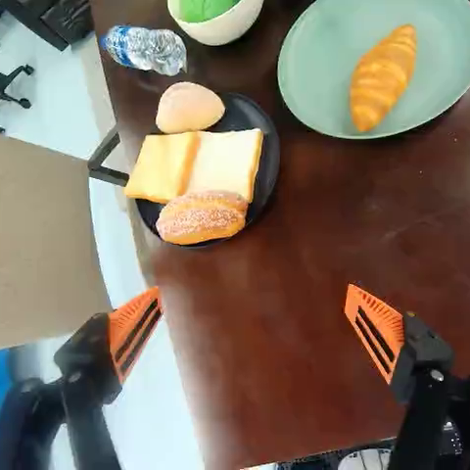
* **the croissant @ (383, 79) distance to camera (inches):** 11
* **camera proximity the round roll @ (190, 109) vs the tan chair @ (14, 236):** round roll
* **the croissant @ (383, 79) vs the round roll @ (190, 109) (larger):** croissant
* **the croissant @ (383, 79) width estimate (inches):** 3
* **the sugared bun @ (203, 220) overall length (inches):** 5
